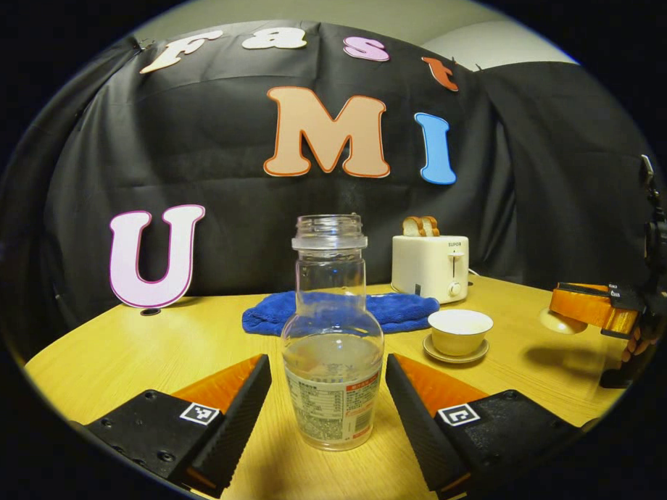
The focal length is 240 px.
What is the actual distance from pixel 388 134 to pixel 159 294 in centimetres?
82.0

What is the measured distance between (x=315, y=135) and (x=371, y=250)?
40.0 centimetres

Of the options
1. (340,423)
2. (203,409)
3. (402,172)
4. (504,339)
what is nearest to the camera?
(203,409)

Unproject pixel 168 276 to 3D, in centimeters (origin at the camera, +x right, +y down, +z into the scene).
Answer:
(-41.9, 7.2, 47.8)

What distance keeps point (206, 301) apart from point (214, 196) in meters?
0.313

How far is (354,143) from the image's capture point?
581mm

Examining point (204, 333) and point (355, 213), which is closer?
point (204, 333)

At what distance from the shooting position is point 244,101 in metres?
0.501

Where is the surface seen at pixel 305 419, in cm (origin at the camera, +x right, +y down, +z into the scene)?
(-1.8, 12.5, 11.1)

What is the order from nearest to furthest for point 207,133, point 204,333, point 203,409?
point 203,409, point 204,333, point 207,133

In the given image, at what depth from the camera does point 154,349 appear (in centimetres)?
25.3

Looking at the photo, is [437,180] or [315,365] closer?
[315,365]

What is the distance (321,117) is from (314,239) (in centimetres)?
60.6

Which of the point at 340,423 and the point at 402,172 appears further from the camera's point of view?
the point at 402,172

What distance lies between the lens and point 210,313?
1.462ft

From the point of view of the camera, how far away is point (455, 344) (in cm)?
22.8

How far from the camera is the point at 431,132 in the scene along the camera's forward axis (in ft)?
2.157

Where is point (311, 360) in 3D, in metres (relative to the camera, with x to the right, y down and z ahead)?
(-0.011, 0.064, 0.105)

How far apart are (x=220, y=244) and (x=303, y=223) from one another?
52.5 cm

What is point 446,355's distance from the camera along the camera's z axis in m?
0.238

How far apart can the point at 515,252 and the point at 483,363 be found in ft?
2.648

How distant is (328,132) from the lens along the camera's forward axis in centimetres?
56.1

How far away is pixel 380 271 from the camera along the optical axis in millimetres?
667
